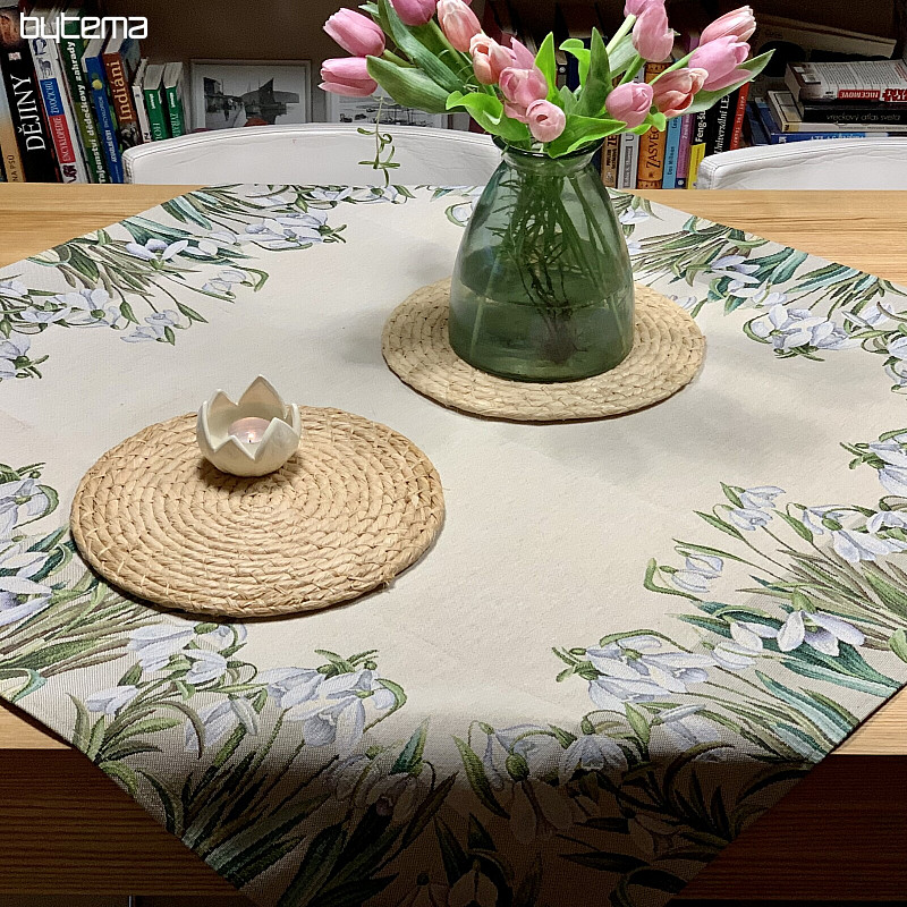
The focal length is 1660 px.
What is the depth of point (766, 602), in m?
1.342
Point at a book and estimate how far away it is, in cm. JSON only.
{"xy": [58, 107], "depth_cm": 253.5}
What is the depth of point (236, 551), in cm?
135.5
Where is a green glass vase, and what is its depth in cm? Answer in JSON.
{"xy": [542, 274], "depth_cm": 151.4}
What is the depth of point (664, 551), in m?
1.380
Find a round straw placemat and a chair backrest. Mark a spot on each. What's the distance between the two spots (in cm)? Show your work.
Round straw placemat: pixel (259, 519), depth ~ 138.6 cm
Chair backrest: pixel (314, 158), depth ~ 213.5 cm
Offset in the image plane ~ 43.5 cm
Depth offset = 213.5 - 138.6 = 74.9 cm
Distance = sqrt(offset in the image plane**2 + depth offset**2) = sqrt(43.5**2 + 74.9**2) = 86.6 cm
